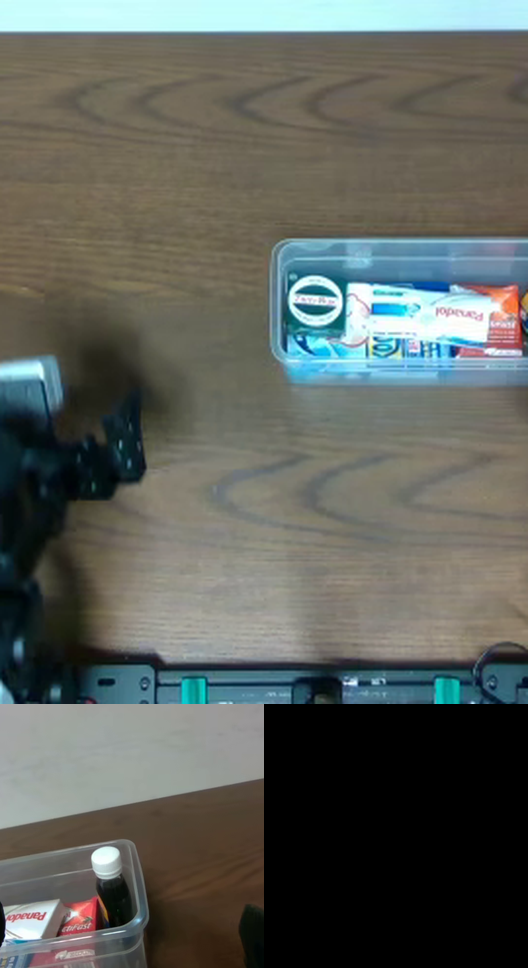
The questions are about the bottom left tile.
- I need to know whether the bottle at pixel <111, 894> is less than 87 mm from the hand's fingertips. Return a boolean.
- False
